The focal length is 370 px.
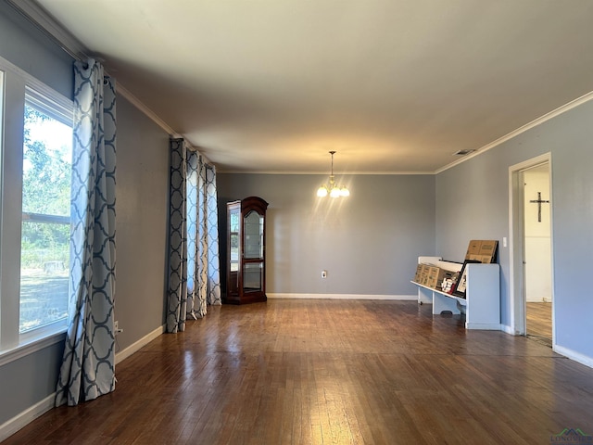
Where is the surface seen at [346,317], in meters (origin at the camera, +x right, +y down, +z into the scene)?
(0.75, 1.44, 5.67)

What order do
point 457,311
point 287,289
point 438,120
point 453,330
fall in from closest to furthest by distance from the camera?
1. point 438,120
2. point 453,330
3. point 457,311
4. point 287,289

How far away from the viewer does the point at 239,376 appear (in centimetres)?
317

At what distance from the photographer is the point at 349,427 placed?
2334 millimetres

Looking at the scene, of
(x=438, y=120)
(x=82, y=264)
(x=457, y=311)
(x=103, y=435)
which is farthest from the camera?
(x=457, y=311)

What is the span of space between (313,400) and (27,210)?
231 centimetres

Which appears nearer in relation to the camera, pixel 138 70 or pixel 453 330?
pixel 138 70

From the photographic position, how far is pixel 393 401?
271 centimetres

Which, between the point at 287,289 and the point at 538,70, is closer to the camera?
the point at 538,70

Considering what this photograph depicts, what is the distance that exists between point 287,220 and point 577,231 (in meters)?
4.79

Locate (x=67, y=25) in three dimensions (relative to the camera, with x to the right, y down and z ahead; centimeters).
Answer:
(-148, -127, 242)

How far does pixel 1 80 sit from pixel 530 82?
382 cm

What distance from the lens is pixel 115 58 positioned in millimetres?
2867

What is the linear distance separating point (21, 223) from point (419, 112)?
3584 millimetres

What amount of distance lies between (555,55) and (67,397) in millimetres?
4227

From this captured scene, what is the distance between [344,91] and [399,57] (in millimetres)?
717

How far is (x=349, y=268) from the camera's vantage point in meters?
7.41

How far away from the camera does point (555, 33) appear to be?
242cm

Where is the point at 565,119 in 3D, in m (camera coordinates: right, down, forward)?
(2.76, -1.06, 3.83)

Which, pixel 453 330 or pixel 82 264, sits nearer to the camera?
pixel 82 264

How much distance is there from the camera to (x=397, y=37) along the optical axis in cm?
248

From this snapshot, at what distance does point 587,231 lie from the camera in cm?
356

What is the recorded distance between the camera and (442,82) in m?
3.16
